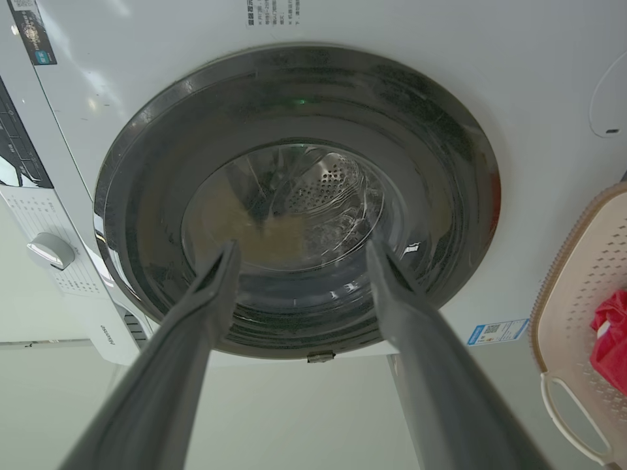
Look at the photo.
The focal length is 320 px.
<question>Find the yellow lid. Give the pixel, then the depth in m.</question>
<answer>I don't see any yellow lid in this image.</answer>
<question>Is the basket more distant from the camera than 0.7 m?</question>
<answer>nope</answer>
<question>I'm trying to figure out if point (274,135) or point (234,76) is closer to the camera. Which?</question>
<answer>point (234,76)</answer>
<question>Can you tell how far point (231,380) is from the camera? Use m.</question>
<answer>1.206 m</answer>
